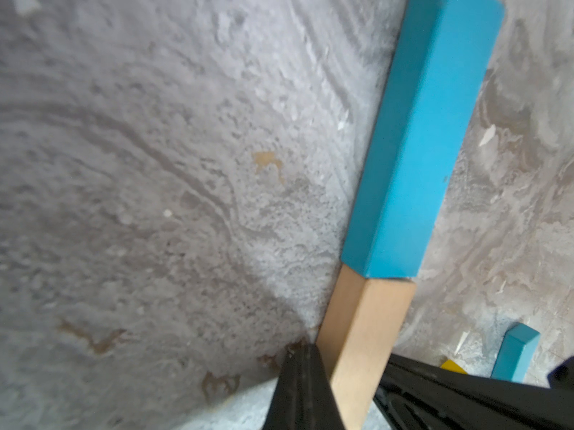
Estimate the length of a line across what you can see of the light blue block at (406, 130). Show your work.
Real size ≈ 3.1 cm
Edge pixels: (376, 123), (460, 145)
Size in pixels = √((460 - 376)² + (145 - 123)²) = 87 px
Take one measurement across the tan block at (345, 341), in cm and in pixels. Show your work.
Real size ≈ 3.0 cm
Edge pixels: (319, 332), (388, 358)
Size in pixels = √((388 - 319)² + (358 - 332)²) = 74 px
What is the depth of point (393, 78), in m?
0.077
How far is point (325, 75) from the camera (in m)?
0.070
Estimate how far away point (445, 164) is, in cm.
8.3
